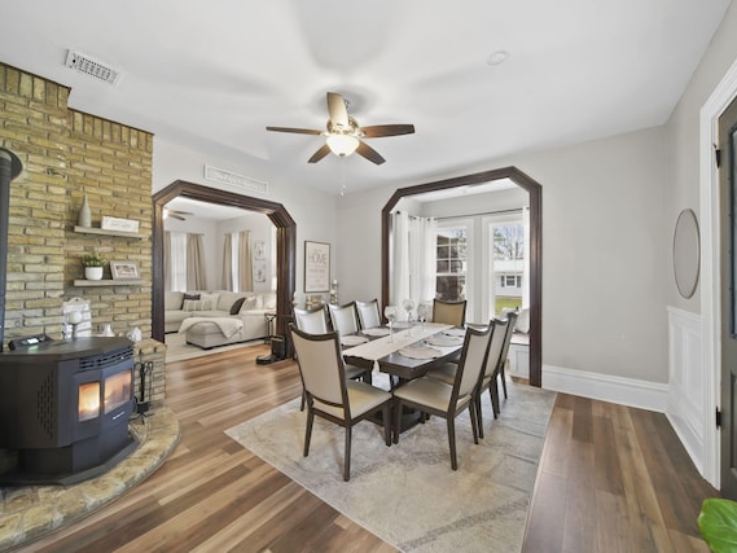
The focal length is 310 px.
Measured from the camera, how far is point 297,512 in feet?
5.51

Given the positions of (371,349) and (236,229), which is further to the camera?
(236,229)

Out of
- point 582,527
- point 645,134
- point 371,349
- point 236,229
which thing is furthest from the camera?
point 236,229

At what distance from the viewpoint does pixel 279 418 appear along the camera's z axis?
2.73 metres

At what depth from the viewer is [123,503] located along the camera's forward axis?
1.73 metres

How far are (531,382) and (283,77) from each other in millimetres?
3777

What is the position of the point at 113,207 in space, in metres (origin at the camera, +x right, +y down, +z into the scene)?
(-2.44, -0.66, 2.99)

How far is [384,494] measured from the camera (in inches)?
71.2

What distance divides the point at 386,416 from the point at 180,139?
3381mm

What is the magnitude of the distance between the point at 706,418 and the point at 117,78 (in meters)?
4.53

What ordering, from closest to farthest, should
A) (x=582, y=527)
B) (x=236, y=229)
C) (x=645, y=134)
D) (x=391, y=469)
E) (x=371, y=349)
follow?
(x=582, y=527)
(x=391, y=469)
(x=371, y=349)
(x=645, y=134)
(x=236, y=229)

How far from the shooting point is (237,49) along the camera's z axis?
195cm

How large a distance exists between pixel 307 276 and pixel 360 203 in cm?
145

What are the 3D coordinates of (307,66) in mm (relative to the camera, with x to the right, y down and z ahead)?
(-409, -1411, 2102)

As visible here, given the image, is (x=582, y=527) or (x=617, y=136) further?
(x=617, y=136)

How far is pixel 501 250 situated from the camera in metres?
5.08

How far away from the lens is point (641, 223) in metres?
2.96

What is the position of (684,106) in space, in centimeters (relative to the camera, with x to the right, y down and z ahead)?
(240, -129, 238)

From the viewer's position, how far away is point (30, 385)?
1.79 metres

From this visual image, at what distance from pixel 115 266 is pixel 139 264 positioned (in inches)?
8.2

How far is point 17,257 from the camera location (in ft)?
7.10

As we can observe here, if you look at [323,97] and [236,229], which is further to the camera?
[236,229]

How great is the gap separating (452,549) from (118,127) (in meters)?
4.17
